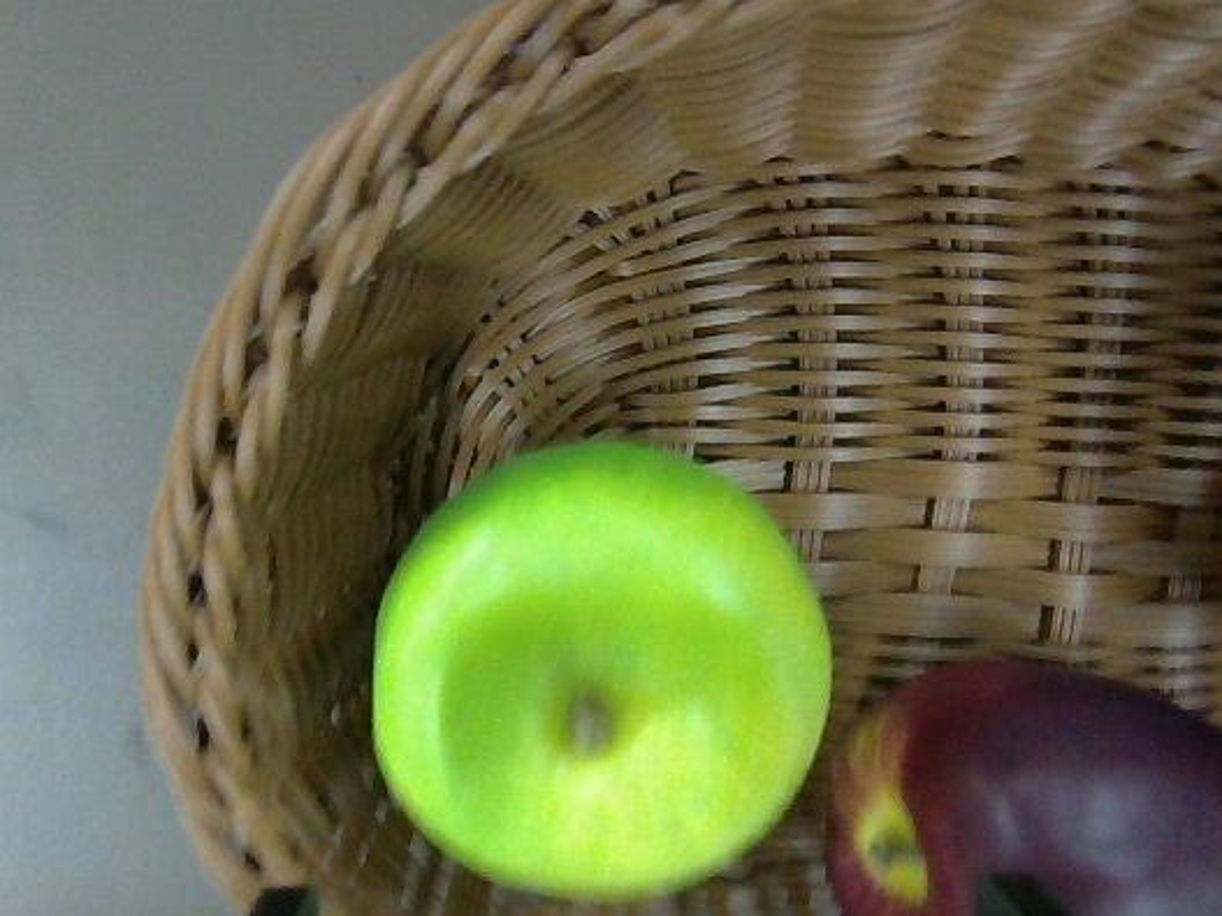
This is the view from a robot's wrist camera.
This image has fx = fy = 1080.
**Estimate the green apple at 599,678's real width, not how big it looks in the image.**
0.082m

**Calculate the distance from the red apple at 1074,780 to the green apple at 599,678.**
0.098m

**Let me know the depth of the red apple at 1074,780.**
0.207m

